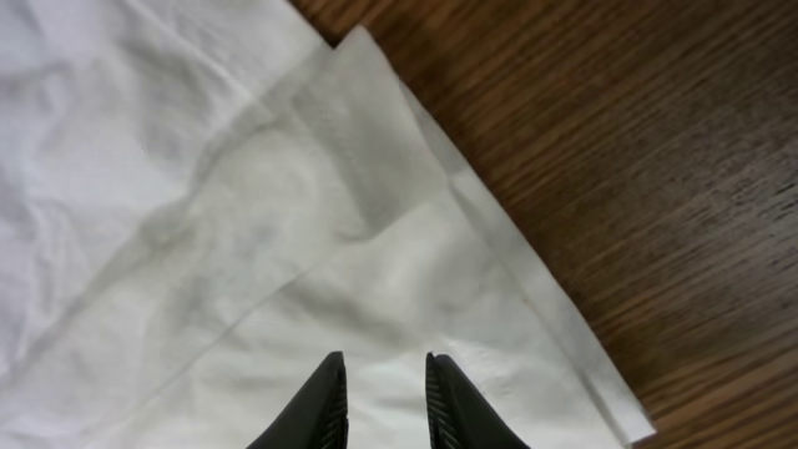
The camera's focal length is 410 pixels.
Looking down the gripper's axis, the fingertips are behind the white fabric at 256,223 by 3.4cm.
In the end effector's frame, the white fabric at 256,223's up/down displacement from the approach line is 2.2cm up.
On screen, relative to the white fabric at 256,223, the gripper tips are lower.
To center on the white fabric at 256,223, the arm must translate left.
